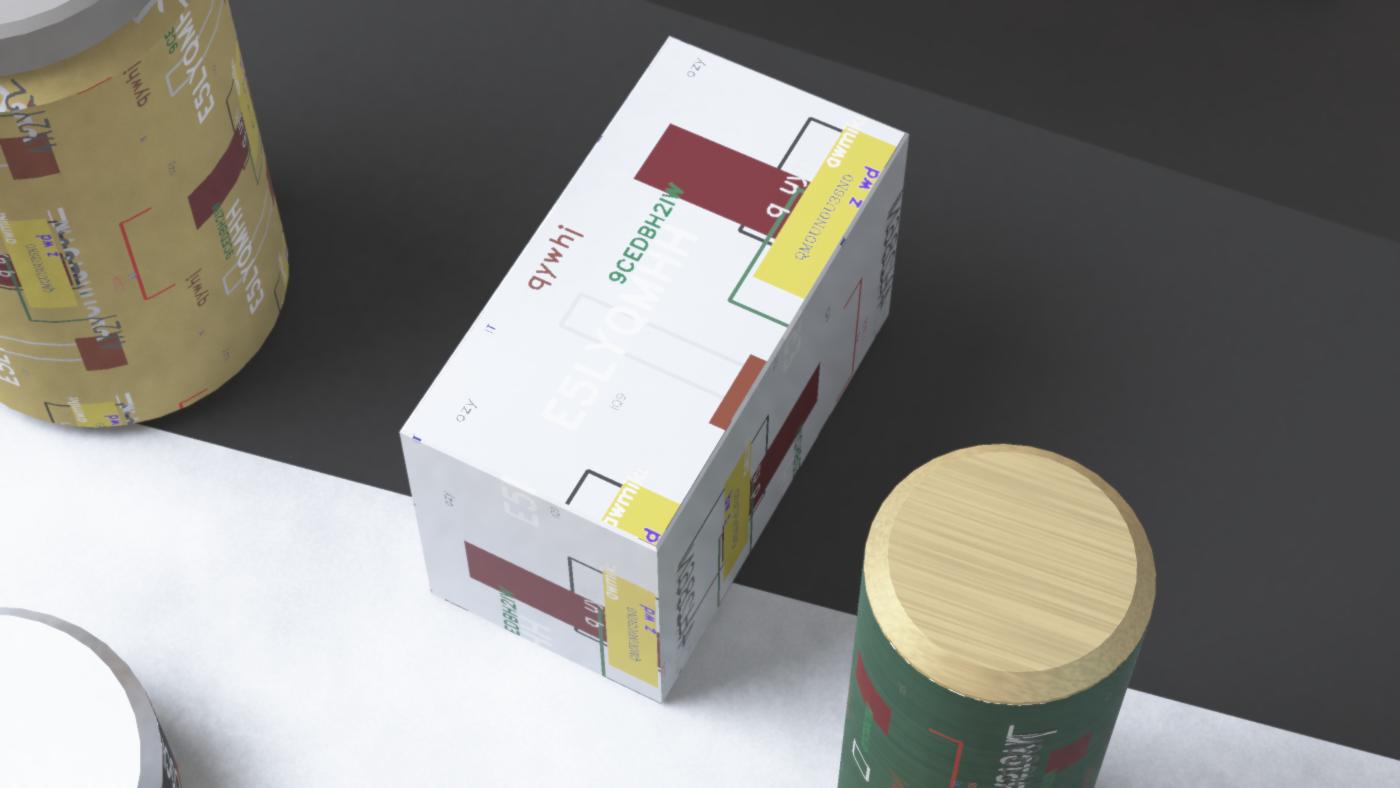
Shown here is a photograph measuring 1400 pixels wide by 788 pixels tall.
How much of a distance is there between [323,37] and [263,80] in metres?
0.021

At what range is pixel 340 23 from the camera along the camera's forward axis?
2.304 feet

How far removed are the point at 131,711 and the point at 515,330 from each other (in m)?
0.117

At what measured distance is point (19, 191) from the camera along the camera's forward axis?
54.4cm

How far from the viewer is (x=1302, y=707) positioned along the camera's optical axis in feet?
1.952

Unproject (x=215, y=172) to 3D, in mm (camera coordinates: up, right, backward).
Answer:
(50, -109, -578)

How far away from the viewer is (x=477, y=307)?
0.653 meters

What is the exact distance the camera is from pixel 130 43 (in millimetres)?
528

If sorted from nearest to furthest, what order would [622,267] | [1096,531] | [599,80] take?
[1096,531]
[622,267]
[599,80]

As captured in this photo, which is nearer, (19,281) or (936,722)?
(936,722)

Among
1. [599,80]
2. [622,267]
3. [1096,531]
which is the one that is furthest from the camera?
[599,80]

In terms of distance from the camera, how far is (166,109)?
0.547 m

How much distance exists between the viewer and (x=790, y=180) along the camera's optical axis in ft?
1.899

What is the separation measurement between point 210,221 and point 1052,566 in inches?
8.91

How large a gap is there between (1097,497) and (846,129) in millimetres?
146

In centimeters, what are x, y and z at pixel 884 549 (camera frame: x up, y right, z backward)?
(-2.8, 3.3, -46.5)

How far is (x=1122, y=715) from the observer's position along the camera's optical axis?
23.35 inches

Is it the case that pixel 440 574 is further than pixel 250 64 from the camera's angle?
No

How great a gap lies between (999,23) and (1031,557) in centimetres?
142.1

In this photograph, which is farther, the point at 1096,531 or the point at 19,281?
the point at 19,281

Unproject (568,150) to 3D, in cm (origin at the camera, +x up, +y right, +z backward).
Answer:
(6.5, -3.5, -67.9)

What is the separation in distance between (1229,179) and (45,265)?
4.307 ft

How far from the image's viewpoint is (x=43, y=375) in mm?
608
